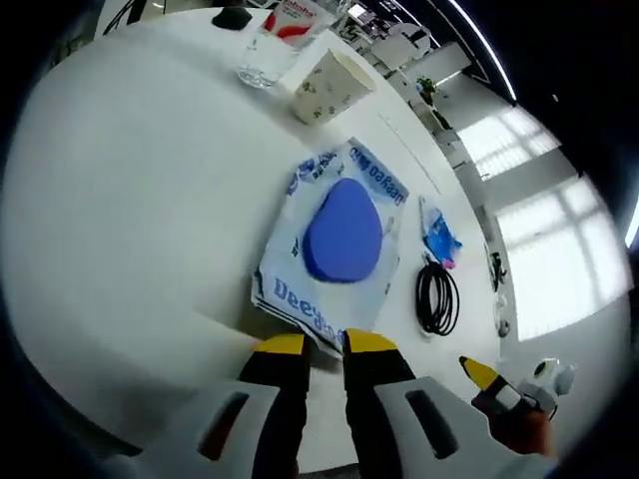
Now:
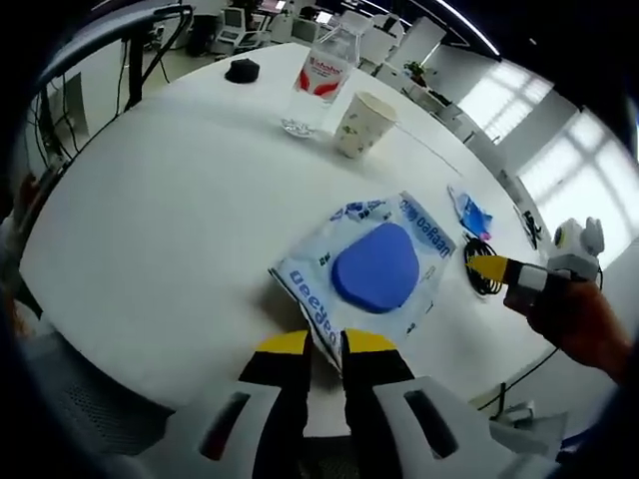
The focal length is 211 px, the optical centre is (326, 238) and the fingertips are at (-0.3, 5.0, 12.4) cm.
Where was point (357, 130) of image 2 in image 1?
[317, 88]
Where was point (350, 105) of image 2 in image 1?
[320, 61]
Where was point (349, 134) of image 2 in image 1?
[307, 91]
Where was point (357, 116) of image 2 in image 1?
[322, 71]
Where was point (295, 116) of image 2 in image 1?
[253, 61]
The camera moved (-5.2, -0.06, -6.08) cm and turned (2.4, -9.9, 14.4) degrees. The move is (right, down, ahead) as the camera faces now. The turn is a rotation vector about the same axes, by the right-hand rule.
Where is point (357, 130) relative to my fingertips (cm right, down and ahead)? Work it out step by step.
Same point in image 1: (317, 88)
Lens distortion: too large to triangulate
Depth ≈ 23.6 cm
Right of the camera ≈ 3.9 cm
Down from the camera ≈ -13.4 cm
From the fingertips = (right, down, depth) − fingertips = (3.9, -13.4, 23.6) − (-0.3, 5.0, 12.4) = (4.2, -18.4, 11.2) cm
Is that point where the fingertips would close? no
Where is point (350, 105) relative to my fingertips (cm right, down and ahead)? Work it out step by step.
Same point in image 1: (320, 61)
Lens distortion: too large to triangulate
Depth ≈ 22.5 cm
Right of the camera ≈ 3.0 cm
Down from the camera ≈ -16.6 cm
From the fingertips = (right, down, depth) − fingertips = (3.0, -16.6, 22.5) − (-0.3, 5.0, 12.4) = (3.3, -21.6, 10.1) cm
Is that point where the fingertips would close? no
